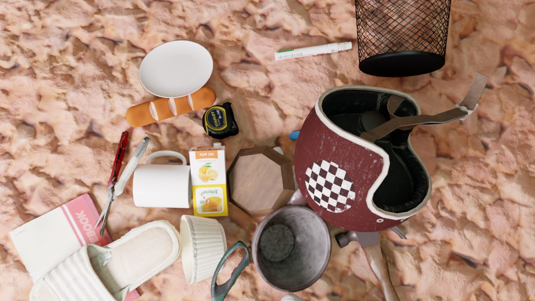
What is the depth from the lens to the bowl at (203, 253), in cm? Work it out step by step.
Edge pixels: (187, 214), (191, 283)
Physical size across the view: about 11.7 cm
Size in pixels = sqrt((191 - 187)^2 + (283 - 214)^2) = 69 px
Focal length: about 460 px
Depth = focal length * physical size / size in pixels = 460 * 11.7 / 69 = 78.0 cm
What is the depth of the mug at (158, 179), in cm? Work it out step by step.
Edge pixels: (132, 179), (190, 179)
Physical size across the view: about 10.1 cm
Size in pixels = 190 - 132 = 58 px
Depth = focal length * physical size / size in pixels = 460 * 10.1 / 58 = 80.1 cm
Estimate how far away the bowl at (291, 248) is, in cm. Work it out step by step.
Edge pixels: (291, 204), (291, 292)
Physical size across the view: about 14.9 cm
Size in pixels = 292 - 204 = 88 px
Depth = focal length * physical size / size in pixels = 460 * 14.9 / 88 = 77.9 cm
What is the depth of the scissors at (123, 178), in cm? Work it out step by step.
Edge pixels: (136, 148), (102, 236)
Physical size across the view: about 16.1 cm
Size in pixels = sqrt((136 - 102)^2 + (236 - 148)^2) = 94 px
Depth = focal length * physical size / size in pixels = 460 * 16.1 / 94 = 78.8 cm
